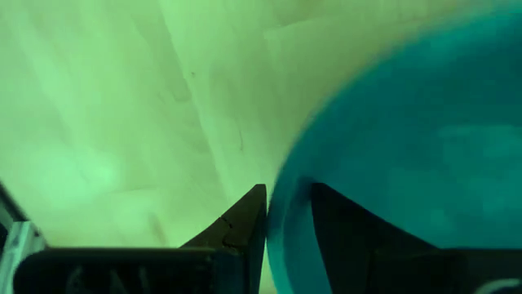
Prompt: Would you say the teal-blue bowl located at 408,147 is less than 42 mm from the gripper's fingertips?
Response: No

